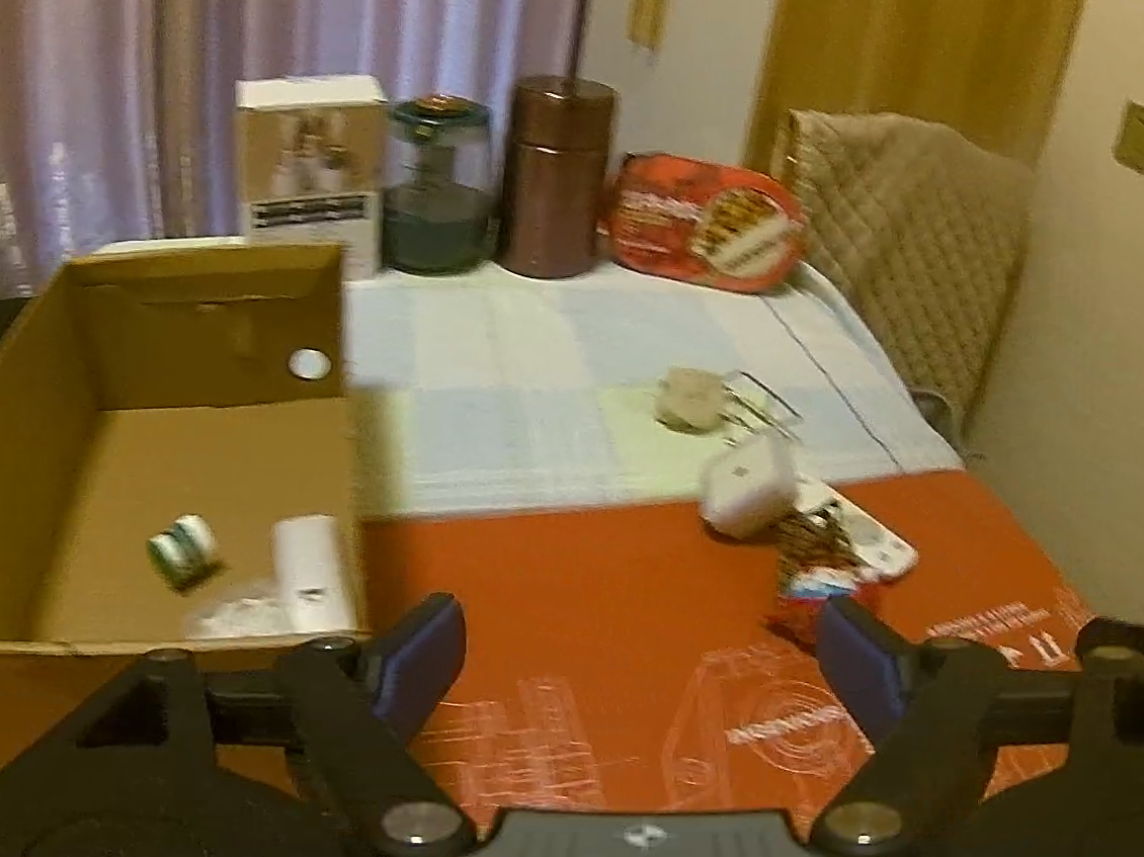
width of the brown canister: 10.2 cm
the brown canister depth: 68.8 cm
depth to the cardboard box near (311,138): 58.4 cm
